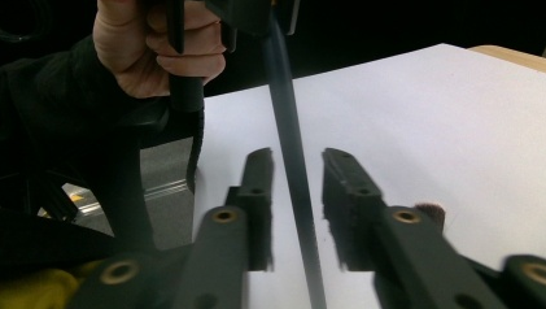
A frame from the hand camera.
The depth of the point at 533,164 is 0.26 m.
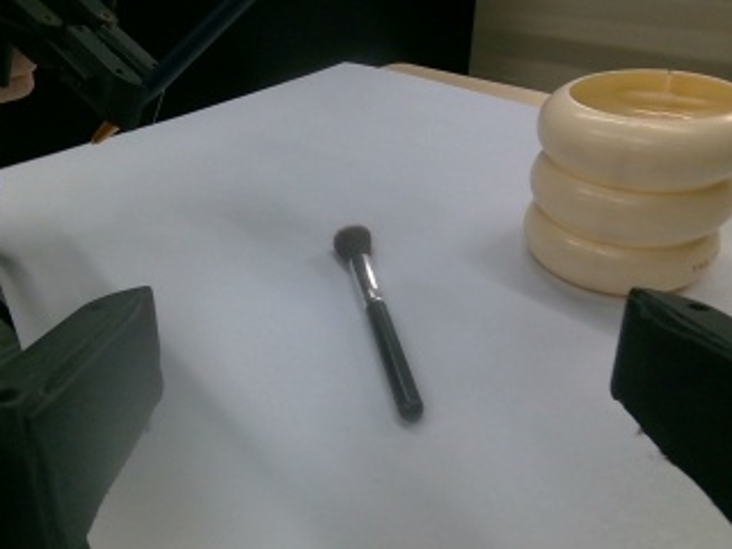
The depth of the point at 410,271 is 0.31 m.
